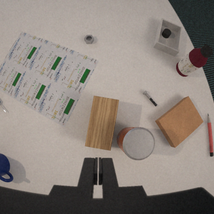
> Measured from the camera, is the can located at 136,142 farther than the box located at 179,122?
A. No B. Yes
A.
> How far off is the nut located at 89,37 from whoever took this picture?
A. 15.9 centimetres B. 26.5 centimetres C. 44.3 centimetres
C.
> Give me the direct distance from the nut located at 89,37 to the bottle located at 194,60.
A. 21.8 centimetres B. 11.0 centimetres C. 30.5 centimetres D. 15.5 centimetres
C.
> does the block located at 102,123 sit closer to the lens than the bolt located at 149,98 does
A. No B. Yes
B.
